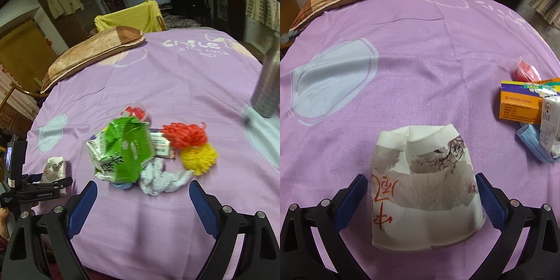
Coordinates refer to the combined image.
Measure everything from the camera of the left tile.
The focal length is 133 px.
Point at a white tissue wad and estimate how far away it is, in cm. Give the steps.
Position in the image: (160, 179)
Edges: (141, 171), (180, 187)
Apparent span = √((180 − 141)² + (187 − 171)²) = 42 px
Actual span ≈ 6.0 cm
Distance from the camera = focal length × actual span ÷ apparent span = 133 × 6.0 ÷ 42 = 19.0 cm
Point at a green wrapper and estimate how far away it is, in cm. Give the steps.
Position in the image: (124, 151)
Edges: (114, 119), (128, 183)
Apparent span = √((128 − 114)² + (183 − 119)²) = 66 px
Actual span ≈ 8.8 cm
Distance from the camera = focal length × actual span ÷ apparent span = 133 × 8.8 ÷ 66 = 17.7 cm
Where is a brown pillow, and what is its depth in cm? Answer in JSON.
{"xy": [91, 54], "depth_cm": 46.2}
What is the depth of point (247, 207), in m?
0.149
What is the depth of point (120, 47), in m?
0.460
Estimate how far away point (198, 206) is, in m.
0.090
